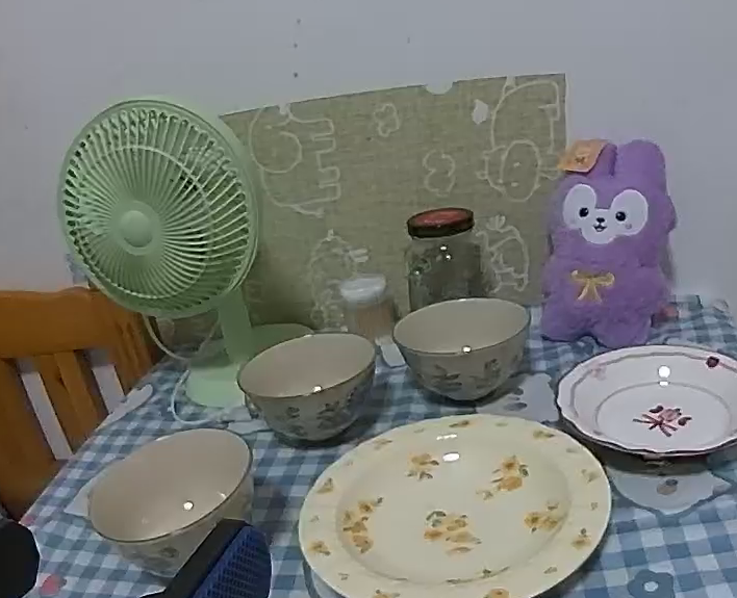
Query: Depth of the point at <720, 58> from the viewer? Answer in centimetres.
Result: 61.5
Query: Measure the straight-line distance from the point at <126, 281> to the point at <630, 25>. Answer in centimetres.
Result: 59.1
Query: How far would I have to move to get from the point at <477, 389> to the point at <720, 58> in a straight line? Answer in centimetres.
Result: 46.9
